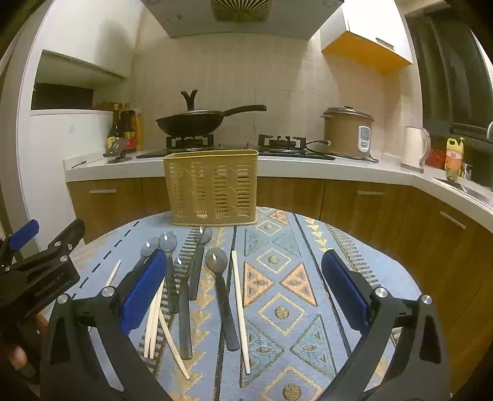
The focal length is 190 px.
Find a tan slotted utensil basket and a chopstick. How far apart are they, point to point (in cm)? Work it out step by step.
Tan slotted utensil basket: pixel (211, 185), depth ≈ 35.5 cm
Chopstick: pixel (233, 252), depth ≈ 30.0 cm
Difference in the image plane ≈ 12.1 cm
Depth difference = 35.5 − 30.0 = 5.5 cm
Distance = √(difference in the image plane² + depth difference²) = √(12.1² + 5.5²) = 13.3 cm
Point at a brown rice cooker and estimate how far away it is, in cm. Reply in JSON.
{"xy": [346, 127], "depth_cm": 73.9}
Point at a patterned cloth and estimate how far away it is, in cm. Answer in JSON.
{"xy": [300, 337], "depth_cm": 15.6}
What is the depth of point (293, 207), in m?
0.602
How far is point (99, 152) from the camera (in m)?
0.733
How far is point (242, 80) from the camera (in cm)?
95.0
